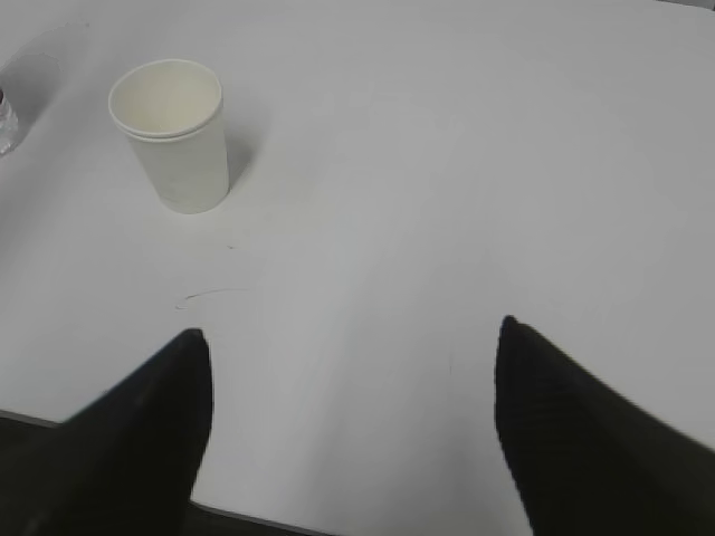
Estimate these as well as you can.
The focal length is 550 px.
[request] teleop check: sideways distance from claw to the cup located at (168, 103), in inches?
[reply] 4.9 in left
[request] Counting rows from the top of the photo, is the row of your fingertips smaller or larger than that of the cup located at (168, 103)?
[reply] larger
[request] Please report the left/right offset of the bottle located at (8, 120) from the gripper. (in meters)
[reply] 0.270 m left
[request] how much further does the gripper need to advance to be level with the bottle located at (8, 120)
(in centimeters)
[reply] 35.3 cm
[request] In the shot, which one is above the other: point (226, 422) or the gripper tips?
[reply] the gripper tips
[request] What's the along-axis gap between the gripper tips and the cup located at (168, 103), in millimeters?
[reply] 299 mm
